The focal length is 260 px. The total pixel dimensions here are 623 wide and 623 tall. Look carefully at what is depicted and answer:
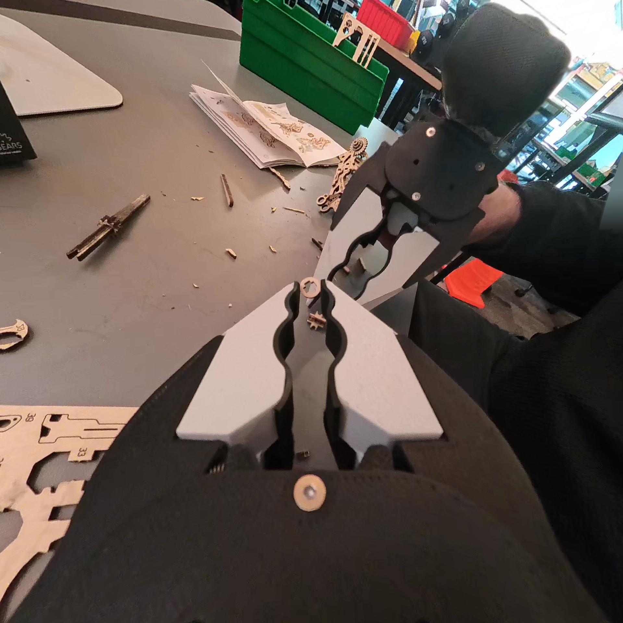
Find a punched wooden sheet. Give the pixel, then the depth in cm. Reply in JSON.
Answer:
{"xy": [50, 472], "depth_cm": 11.5}

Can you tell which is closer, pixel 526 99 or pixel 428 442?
pixel 428 442

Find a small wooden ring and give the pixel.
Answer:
[310,287]

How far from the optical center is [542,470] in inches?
7.73

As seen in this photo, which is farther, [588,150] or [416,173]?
[588,150]

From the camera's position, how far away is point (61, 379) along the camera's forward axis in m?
0.135

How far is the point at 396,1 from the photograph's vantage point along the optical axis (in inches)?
180.27

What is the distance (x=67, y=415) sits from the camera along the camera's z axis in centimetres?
12.6

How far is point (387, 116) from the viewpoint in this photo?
244.1cm

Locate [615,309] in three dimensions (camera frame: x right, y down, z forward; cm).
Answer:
(24.7, -0.2, 21.2)

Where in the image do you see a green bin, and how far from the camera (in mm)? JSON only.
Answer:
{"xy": [310, 60], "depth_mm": 480}

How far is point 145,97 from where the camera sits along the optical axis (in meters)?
0.314

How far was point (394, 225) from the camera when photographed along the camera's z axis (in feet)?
0.699

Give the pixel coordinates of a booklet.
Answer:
(266, 131)

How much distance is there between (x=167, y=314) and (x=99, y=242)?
2.59 inches

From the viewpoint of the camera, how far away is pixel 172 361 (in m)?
0.162

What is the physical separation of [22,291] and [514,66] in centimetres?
25.9

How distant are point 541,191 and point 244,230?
0.298 meters

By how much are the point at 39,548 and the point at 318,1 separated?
5.359 metres

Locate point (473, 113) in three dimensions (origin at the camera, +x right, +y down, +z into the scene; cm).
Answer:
(7.7, -9.3, 12.3)
